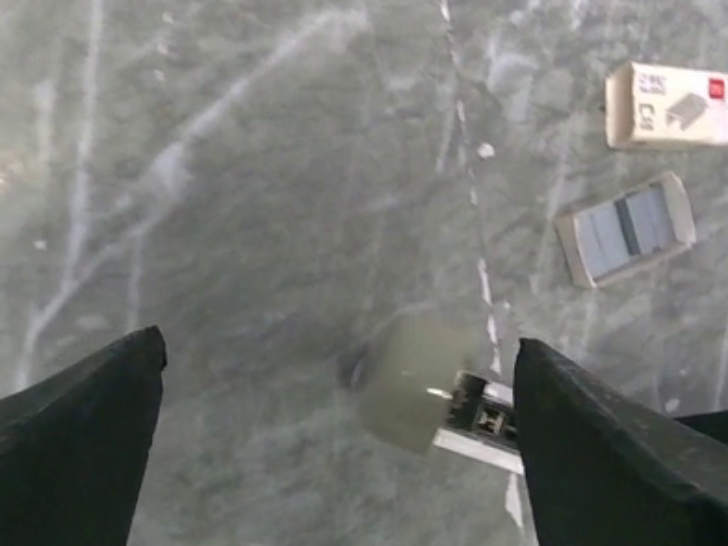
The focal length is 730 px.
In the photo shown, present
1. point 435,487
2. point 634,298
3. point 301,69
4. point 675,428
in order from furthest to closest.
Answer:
point 634,298 → point 435,487 → point 301,69 → point 675,428

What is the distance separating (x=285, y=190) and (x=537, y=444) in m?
0.15

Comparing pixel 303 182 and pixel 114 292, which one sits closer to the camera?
pixel 114 292

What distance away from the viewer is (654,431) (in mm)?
94

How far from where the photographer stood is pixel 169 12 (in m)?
0.24

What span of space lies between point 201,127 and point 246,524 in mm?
137

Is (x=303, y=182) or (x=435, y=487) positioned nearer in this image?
(x=303, y=182)

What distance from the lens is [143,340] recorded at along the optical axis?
0.14m

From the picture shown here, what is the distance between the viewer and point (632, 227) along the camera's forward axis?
0.30m

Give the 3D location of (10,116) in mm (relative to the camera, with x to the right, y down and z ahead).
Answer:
(-110, -49, 224)

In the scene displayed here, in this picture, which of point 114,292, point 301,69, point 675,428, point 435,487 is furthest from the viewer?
point 435,487

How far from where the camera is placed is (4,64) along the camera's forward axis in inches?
8.79

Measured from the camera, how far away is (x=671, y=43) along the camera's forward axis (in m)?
0.32

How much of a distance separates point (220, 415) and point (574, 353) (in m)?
0.15

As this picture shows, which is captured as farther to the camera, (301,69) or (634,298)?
(634,298)

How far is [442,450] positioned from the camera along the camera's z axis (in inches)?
11.03

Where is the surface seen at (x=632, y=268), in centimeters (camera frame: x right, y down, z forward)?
(11.0, -0.2, 29.8)

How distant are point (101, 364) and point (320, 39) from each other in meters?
0.17

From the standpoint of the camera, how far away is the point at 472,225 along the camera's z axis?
283 mm

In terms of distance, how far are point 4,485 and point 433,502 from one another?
0.698 feet

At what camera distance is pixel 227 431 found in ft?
0.82

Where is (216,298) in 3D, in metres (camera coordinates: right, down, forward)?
(-0.050, 0.009, 0.248)

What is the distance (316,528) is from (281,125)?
5.68 inches
